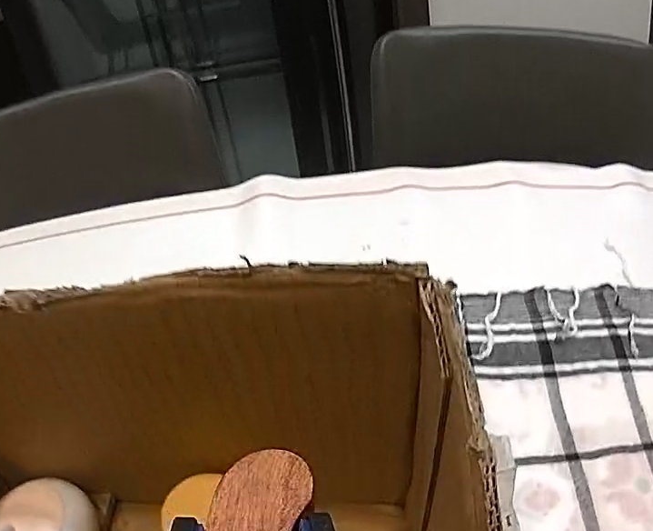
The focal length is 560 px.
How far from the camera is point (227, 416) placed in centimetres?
21.7

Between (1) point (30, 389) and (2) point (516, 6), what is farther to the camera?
(2) point (516, 6)

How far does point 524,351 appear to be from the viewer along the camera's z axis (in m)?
0.339

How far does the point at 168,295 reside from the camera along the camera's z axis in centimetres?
18.0

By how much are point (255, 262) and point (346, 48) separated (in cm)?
112.3

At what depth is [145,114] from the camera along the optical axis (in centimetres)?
52.2

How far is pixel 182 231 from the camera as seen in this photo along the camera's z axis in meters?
0.480

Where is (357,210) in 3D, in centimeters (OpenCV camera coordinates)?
(2.7, -4.7, 47.7)

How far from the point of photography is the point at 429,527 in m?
0.197

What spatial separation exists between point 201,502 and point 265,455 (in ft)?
0.396

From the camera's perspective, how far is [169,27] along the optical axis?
1.315 meters

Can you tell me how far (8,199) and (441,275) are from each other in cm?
45.6

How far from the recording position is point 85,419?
22.0 cm

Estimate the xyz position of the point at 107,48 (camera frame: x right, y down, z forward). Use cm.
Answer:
(-54.2, -59.8, 132.5)

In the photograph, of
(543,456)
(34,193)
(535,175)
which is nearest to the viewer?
(543,456)

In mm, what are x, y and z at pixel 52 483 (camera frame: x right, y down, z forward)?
(-135, 103, 236)

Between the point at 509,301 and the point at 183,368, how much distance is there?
0.823 feet

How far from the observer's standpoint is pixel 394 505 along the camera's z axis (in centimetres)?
25.3

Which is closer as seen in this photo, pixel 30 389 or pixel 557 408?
pixel 30 389

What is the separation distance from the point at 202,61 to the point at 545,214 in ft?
3.801

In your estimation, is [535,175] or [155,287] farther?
[535,175]

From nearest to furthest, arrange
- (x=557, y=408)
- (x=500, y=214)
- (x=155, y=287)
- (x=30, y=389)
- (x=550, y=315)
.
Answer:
(x=155, y=287) → (x=30, y=389) → (x=557, y=408) → (x=550, y=315) → (x=500, y=214)

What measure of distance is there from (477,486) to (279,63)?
1.413 metres
